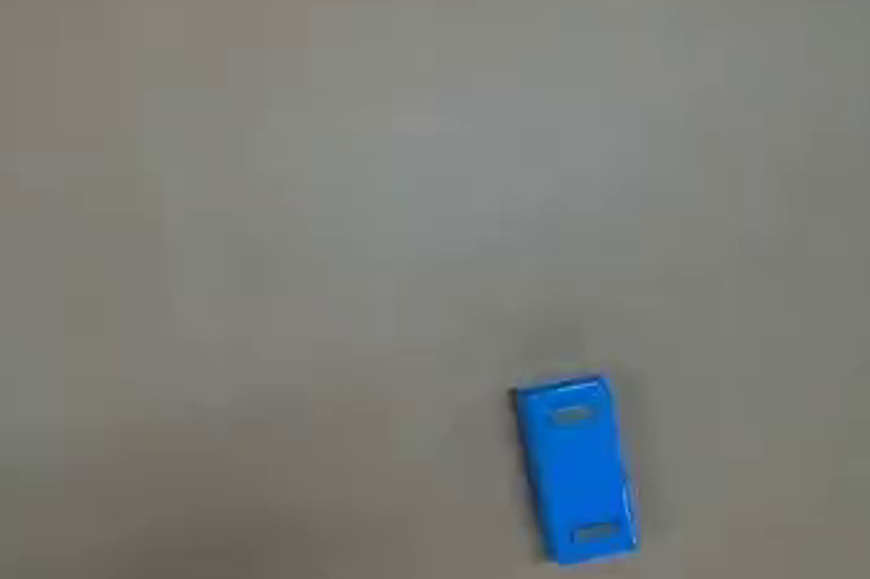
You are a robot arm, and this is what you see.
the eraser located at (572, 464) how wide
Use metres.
Around 0.062m.
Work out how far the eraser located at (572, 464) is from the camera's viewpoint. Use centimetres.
Around 60.0cm.
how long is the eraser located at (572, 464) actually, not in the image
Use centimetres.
Around 11.6cm.
